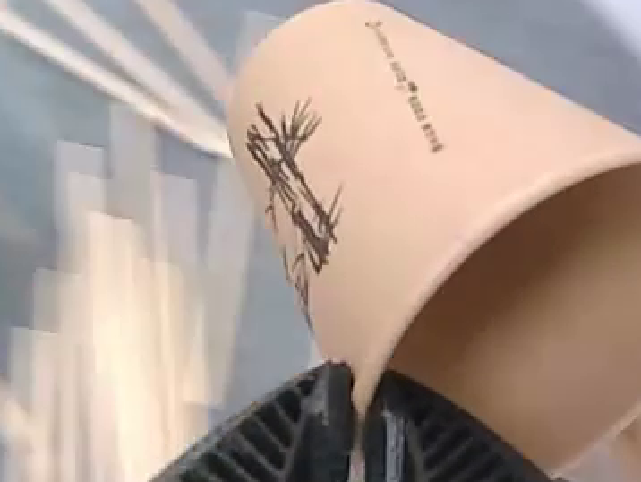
Which is further into the scene, pixel x=170, y=203 or the tan paper cup located at x=446, y=232? Answer in a sentence. Depth comparison of pixel x=170, y=203 and the tan paper cup located at x=446, y=232: the farther is pixel x=170, y=203.
Which is further into the scene, pixel x=156, y=119 or pixel x=588, y=45? Answer in a sentence. Depth comparison of pixel x=156, y=119 and pixel x=588, y=45: the farther is pixel x=588, y=45.
Which is further into the scene, pixel x=573, y=6 or pixel x=247, y=355? Answer in a sentence. Depth comparison of pixel x=573, y=6 and pixel x=247, y=355: the farther is pixel x=573, y=6.
Which is further into the scene, pixel x=546, y=353 or pixel x=181, y=404? Answer in a sentence. Depth comparison of pixel x=546, y=353 and pixel x=181, y=404: the farther is pixel x=181, y=404.
How much is the distance from the tan paper cup located at x=446, y=232 to pixel x=588, y=45? Answer in a sentence. The distance from the tan paper cup located at x=446, y=232 to pixel x=588, y=45 is 42.4 cm.
